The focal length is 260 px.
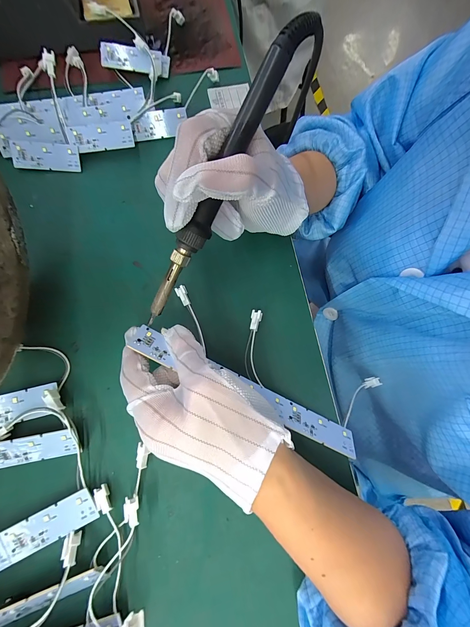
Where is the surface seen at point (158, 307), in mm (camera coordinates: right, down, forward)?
(-56, -4, 191)

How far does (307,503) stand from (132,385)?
126 millimetres

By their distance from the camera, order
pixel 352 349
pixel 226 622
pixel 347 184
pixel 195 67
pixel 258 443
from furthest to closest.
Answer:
pixel 195 67 → pixel 352 349 → pixel 347 184 → pixel 226 622 → pixel 258 443

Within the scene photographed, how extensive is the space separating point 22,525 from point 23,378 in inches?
4.31

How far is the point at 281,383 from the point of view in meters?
0.234

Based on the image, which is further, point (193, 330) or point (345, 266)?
point (345, 266)

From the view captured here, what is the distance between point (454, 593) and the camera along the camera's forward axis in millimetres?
137

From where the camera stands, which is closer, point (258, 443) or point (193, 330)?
point (258, 443)

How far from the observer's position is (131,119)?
0.274 m

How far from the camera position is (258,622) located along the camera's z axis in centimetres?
19.2

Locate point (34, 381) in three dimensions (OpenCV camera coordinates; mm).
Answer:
(-175, 60, 226)

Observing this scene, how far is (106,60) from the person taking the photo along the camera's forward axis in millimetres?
291

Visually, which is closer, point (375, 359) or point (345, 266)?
point (375, 359)

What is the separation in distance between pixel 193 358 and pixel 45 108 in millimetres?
322

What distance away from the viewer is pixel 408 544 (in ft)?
0.545

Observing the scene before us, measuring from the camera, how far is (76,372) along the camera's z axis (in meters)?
0.229

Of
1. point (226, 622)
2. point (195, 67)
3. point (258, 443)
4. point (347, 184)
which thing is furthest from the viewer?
point (195, 67)

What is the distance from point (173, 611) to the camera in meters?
0.192

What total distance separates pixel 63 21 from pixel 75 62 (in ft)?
0.118

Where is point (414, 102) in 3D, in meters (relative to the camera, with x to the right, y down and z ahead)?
(0.159, -0.187, 0.231)

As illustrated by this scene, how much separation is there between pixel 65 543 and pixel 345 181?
1.262ft

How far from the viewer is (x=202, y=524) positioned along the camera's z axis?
20.6 cm

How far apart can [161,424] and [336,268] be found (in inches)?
10.01
